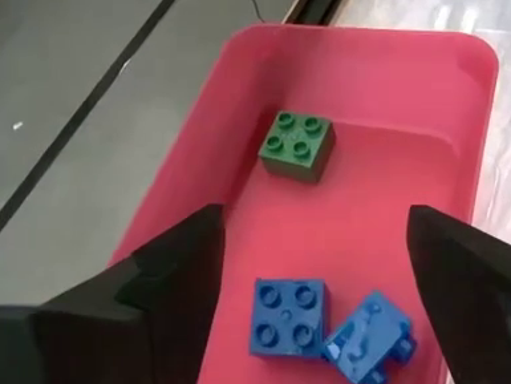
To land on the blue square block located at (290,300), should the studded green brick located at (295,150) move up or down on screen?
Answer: Down.
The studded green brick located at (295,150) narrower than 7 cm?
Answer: Yes.
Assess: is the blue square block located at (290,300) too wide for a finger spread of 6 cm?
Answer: No.
